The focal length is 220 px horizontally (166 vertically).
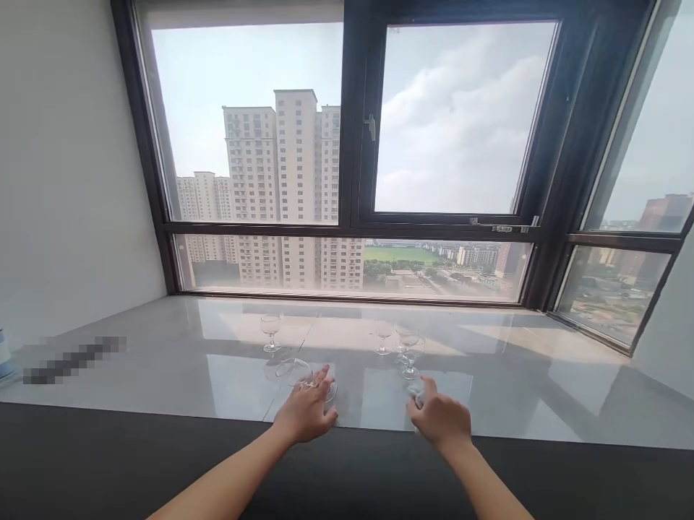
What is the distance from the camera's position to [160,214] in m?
1.045

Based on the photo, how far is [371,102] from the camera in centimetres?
85.8

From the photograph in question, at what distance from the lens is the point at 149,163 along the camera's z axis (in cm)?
95.8

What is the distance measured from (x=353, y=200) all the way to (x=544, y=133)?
0.790 metres

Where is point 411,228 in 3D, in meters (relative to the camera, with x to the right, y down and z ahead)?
(0.310, -0.201, 1.065)

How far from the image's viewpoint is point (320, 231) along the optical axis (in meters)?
1.154

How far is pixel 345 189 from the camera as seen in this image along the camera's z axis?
3.013ft

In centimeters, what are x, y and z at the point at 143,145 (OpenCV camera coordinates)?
(-82.8, -61.8, 92.6)

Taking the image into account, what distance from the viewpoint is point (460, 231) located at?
3.446ft

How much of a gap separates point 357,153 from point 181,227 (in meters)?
0.936

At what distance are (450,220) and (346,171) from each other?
525 millimetres

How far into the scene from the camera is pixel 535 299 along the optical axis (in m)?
1.022

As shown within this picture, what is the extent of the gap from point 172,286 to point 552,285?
1.834 m

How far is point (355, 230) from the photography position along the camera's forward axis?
0.982 m

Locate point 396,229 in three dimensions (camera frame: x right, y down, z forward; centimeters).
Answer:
(23.2, -19.2, 103.9)

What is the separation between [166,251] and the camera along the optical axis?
111.6 cm
